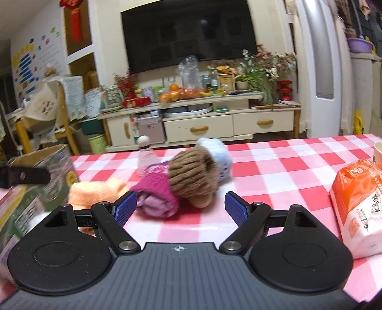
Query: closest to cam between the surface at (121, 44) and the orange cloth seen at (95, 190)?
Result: the orange cloth seen at (95, 190)
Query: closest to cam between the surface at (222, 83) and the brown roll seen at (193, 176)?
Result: the brown roll seen at (193, 176)
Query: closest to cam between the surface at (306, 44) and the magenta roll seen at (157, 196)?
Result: the magenta roll seen at (157, 196)
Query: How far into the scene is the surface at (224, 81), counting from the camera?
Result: 136.3 cm
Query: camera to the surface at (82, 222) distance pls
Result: 8.2 cm
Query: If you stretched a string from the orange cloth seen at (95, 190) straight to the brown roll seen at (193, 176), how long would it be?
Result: 13.8 cm
